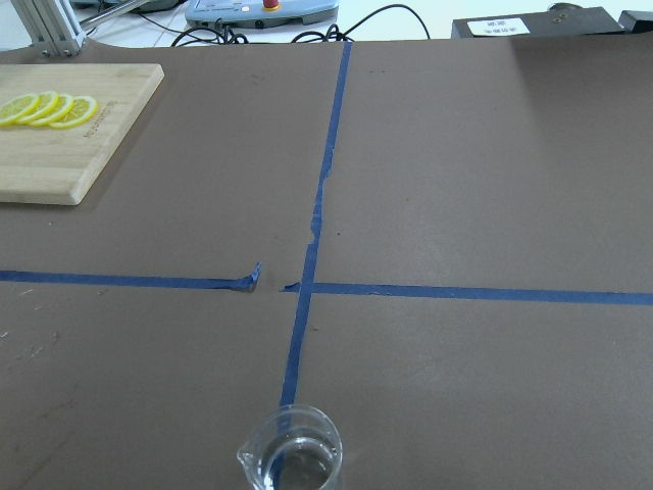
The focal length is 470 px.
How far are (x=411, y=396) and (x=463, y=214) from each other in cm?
17.5

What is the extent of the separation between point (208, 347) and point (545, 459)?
0.767 ft

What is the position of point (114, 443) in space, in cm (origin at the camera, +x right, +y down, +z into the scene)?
(-13.8, 13.0, 30.6)

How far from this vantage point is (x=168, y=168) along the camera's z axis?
19.20 inches

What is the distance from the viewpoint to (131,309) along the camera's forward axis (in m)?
0.375

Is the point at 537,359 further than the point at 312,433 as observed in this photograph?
Yes

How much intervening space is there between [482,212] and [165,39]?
76.2cm

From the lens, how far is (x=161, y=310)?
373 millimetres

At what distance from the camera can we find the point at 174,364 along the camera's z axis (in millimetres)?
341

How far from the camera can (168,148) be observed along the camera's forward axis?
1.673 ft

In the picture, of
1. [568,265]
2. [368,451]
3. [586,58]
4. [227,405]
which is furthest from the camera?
[586,58]

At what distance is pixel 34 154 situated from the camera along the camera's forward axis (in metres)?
0.492

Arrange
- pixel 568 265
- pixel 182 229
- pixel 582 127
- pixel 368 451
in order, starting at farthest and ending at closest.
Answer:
1. pixel 582 127
2. pixel 182 229
3. pixel 568 265
4. pixel 368 451

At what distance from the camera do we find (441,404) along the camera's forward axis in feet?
1.009

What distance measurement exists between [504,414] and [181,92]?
503 mm

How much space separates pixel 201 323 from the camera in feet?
1.189

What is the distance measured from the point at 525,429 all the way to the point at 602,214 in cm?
21.0

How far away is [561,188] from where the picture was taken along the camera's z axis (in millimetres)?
426

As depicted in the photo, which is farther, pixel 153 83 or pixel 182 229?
pixel 153 83

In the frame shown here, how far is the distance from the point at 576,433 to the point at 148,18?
103.5 centimetres

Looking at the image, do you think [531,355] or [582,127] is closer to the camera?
[531,355]

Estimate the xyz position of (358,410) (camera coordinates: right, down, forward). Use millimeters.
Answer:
(20, 110, 309)

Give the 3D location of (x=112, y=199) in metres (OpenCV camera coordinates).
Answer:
(-0.211, -0.043, 0.463)
